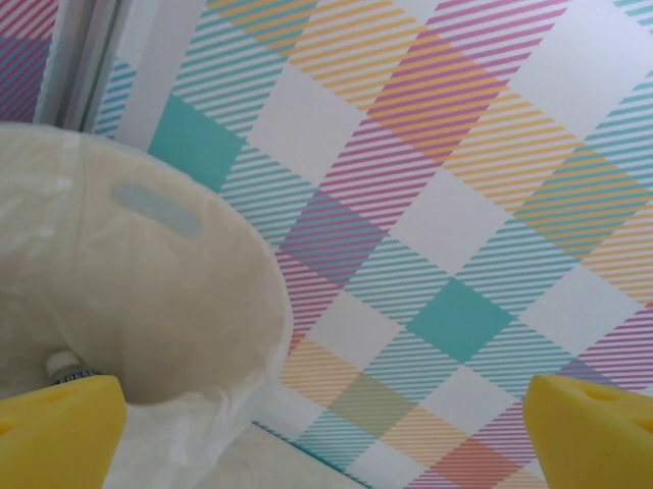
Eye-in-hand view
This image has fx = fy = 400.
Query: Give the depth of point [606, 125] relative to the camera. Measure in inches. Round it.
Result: The camera is 14 in from point [606, 125].
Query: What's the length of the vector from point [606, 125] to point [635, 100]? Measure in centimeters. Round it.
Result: Looks like 3 cm.
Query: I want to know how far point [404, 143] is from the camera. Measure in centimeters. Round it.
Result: Roughly 38 cm.
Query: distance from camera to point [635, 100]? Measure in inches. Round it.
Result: Close to 13 in.
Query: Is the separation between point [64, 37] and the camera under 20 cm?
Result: No.
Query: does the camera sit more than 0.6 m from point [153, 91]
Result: No.
